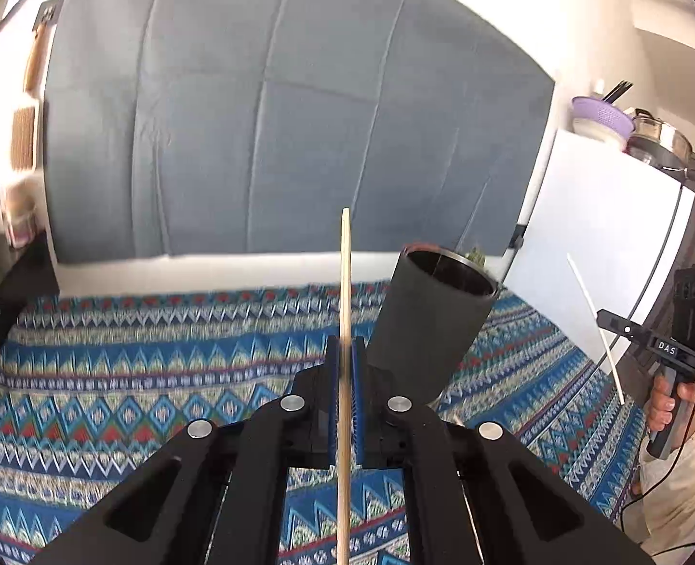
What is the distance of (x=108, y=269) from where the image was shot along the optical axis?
0.403 metres

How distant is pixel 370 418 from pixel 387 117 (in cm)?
52.8

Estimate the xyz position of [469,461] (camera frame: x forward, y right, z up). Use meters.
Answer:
(0.064, 0.032, -0.048)

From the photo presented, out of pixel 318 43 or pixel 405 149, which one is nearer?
pixel 318 43

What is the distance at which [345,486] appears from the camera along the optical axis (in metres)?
0.102

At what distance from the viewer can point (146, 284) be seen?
452mm

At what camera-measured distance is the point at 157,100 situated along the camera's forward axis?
30.8 centimetres

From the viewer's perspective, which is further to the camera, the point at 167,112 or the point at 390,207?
the point at 390,207

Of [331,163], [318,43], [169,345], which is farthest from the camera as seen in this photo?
[331,163]

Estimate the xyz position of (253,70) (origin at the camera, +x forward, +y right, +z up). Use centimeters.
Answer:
(34.5, -14.0, 31.6)

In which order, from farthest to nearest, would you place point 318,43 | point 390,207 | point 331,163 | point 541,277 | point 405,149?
1. point 541,277
2. point 390,207
3. point 405,149
4. point 331,163
5. point 318,43

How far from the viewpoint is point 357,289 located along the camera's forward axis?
1.699 ft

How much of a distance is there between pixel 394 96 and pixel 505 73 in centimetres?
34.8

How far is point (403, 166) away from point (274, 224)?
27.4 cm

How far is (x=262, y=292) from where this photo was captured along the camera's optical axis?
0.444 metres

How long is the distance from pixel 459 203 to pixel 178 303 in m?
0.630

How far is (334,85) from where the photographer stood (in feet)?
1.340

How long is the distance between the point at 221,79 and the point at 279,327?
0.375m

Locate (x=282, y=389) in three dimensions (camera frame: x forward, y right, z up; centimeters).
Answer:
(30.0, -7.0, -11.5)

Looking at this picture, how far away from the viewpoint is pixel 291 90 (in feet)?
1.271

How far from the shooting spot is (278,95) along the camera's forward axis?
38.5 cm

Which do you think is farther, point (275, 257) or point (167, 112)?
point (275, 257)

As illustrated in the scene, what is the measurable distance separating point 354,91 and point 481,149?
1.166 feet
